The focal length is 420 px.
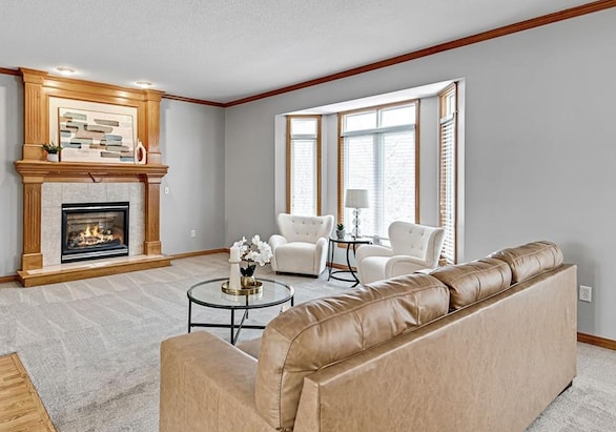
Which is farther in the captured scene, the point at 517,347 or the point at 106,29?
the point at 106,29

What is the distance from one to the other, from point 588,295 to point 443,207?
194cm

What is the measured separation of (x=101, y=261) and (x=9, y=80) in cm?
262

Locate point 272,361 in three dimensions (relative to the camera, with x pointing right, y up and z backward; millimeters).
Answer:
(-96, -395, -1131)

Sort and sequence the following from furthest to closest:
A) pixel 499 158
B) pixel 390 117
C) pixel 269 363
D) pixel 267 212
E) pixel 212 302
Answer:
pixel 267 212 → pixel 390 117 → pixel 499 158 → pixel 212 302 → pixel 269 363

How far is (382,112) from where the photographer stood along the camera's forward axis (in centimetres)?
584

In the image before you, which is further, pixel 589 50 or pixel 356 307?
pixel 589 50

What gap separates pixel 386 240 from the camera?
5.87m

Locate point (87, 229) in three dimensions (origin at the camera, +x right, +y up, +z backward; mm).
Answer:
(-3189, -198, -6041)

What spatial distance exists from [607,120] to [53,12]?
4.61 m

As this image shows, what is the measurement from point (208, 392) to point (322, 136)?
545cm

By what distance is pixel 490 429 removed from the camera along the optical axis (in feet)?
5.60

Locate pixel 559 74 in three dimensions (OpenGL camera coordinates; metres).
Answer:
(2.12, 1.20, -3.48)

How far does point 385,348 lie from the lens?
1.25 metres

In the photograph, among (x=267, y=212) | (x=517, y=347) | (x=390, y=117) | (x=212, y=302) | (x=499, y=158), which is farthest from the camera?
(x=267, y=212)

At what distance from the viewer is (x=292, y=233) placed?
20.3 ft

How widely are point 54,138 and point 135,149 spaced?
109cm

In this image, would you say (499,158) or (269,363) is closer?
(269,363)

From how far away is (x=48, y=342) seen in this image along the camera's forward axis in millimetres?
3307

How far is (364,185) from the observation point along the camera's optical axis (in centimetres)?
606

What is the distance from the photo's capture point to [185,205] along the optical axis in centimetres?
711

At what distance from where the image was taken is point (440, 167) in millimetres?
5058

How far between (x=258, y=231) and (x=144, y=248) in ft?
5.90
